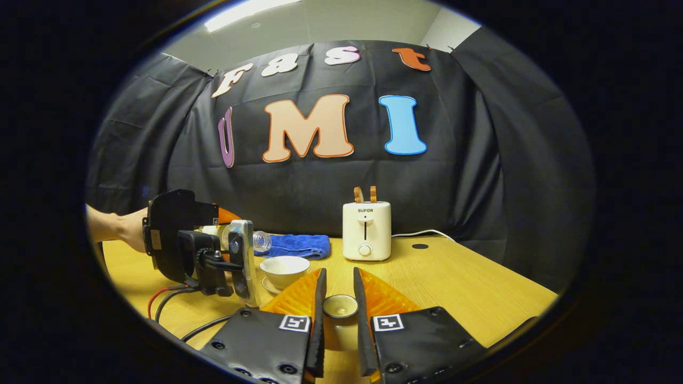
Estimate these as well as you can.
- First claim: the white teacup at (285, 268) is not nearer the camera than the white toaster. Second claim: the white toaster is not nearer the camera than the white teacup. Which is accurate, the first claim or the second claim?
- the second claim
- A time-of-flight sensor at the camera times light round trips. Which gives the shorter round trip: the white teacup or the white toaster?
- the white teacup
